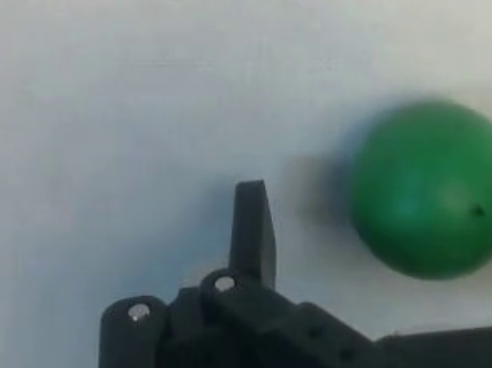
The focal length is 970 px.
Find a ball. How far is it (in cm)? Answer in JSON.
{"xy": [434, 190], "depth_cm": 22.5}
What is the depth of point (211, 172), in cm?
26.6
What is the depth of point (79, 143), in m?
0.262
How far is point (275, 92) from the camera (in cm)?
25.2
